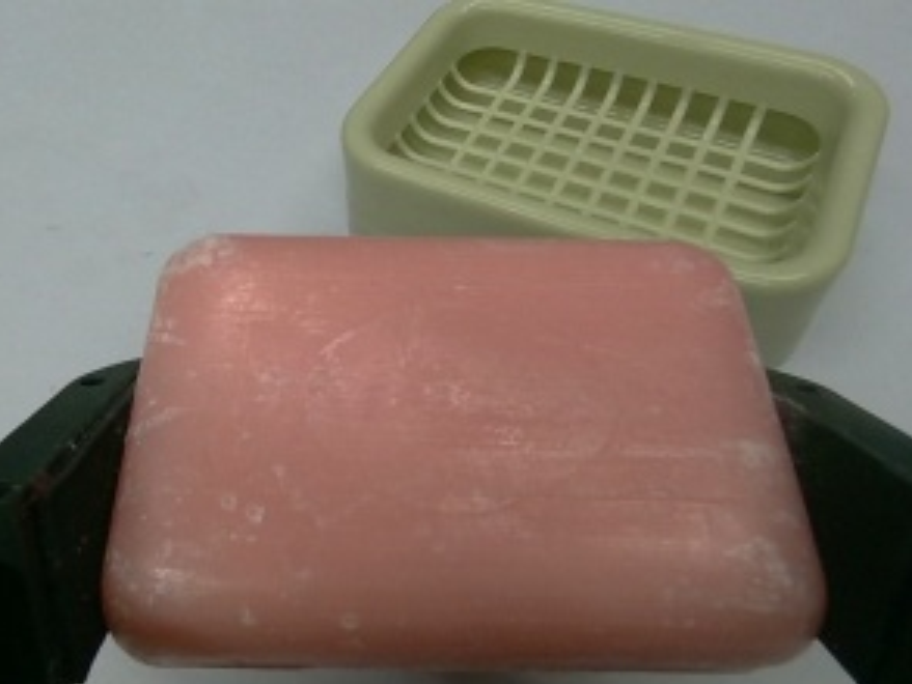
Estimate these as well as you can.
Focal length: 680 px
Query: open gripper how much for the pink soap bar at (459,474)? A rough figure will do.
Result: 50 millimetres
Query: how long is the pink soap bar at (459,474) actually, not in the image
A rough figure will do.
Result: 72 millimetres
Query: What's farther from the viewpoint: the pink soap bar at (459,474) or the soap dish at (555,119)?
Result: the soap dish
